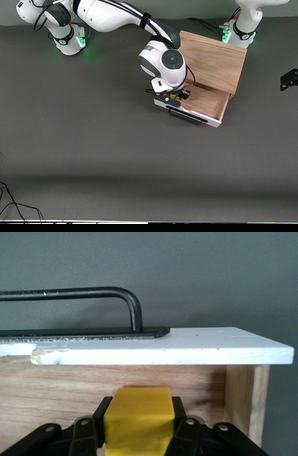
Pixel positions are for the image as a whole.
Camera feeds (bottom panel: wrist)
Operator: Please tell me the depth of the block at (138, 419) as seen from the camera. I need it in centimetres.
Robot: about 11.6 centimetres
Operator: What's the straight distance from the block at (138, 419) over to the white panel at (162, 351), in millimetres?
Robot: about 52 millimetres
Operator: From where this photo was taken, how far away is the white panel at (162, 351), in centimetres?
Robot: about 9.3 centimetres
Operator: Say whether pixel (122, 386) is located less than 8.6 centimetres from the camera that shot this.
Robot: nope
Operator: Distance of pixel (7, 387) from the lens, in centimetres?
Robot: about 17.5 centimetres
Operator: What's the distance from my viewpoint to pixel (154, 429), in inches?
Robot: about 4.6 inches
